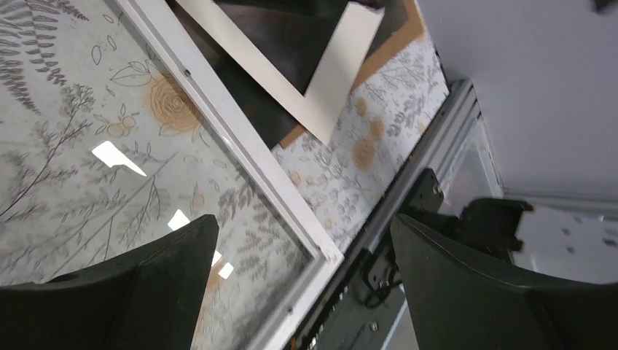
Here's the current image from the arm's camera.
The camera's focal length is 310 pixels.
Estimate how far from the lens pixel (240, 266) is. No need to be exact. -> 11 inches
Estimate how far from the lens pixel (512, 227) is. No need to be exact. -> 12 inches
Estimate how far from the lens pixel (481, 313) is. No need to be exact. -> 3 inches
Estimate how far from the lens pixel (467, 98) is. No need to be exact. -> 22 inches
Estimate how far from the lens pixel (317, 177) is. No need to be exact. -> 13 inches
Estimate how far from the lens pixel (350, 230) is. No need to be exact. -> 15 inches
